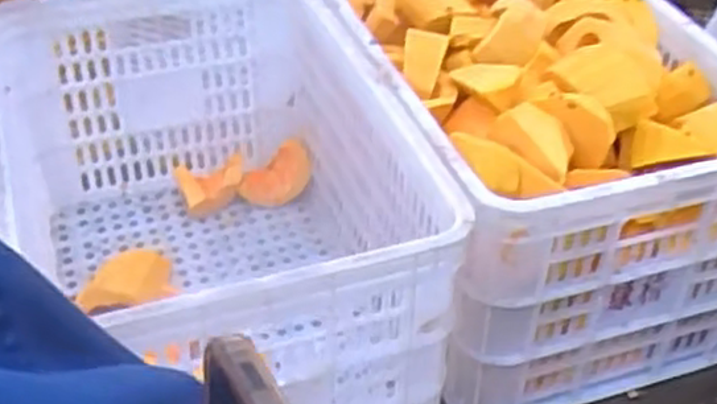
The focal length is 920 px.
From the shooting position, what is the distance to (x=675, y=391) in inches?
37.44

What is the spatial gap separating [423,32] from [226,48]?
0.262 meters

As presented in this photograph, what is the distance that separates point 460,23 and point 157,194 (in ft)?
1.443

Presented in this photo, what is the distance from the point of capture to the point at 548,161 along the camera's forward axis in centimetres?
79.2

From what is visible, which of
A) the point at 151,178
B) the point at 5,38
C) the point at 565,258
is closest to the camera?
the point at 565,258

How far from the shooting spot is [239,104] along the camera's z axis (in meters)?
1.102

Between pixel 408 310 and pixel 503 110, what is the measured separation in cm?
21.3

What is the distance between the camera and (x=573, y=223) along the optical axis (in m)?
0.744

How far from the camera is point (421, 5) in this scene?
3.236ft

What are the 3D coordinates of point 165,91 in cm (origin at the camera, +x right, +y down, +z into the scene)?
(-22.9, -13.2, 109.2)

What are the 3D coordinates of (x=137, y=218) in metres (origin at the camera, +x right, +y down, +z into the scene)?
(-0.271, 0.020, 1.132)

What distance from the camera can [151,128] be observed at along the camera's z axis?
3.645 feet

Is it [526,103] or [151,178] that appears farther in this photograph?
[151,178]

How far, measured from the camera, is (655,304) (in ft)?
2.826

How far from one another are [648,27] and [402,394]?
0.486 metres

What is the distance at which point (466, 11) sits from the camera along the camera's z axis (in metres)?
0.964

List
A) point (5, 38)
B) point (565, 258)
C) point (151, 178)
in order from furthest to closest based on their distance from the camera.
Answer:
point (151, 178)
point (5, 38)
point (565, 258)

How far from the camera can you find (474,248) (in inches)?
29.09

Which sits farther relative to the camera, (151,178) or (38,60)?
(151,178)

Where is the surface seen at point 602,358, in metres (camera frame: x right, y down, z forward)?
(0.235, 0.150, 0.880)

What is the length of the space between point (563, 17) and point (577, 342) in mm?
343

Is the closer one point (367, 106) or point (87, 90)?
point (367, 106)

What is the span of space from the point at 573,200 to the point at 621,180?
1.83 inches
